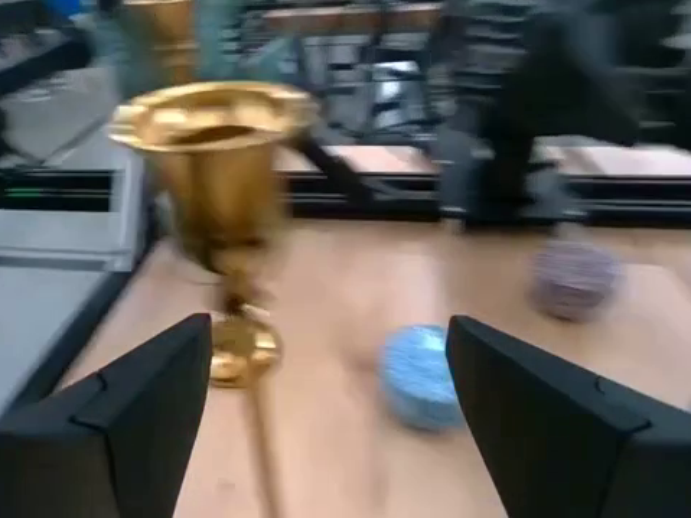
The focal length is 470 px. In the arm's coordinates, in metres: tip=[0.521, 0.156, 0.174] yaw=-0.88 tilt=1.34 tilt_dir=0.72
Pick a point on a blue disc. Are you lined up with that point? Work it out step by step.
Blue disc: pixel (419, 390)
Spot straight below the gripper: below the picture
Gap right in the picture: about 0.051 m
Gap up in the picture: about 0.104 m
Picture right, in the arm's axes = (cos(yaw), sin(yaw)) = (cos(-0.88), sin(-0.88)) = (0.637, -0.771)
Picture up, in the arm's axes = (-sin(yaw), cos(yaw)) = (0.771, 0.637)
Move = gap right * picture right + gap up * picture up = 0.051 * (0.637, -0.771) + 0.104 * (0.771, 0.637) = (0.113, 0.027) m
New position = tip + move = (0.521, 0.156) + (0.113, 0.027) = (0.634, 0.183) m
Length of the move = sqrt(0.113^2 + 0.027^2) = 0.116 m
Lined up (within 0.02 m)? 0.116 >= 0.02, so no
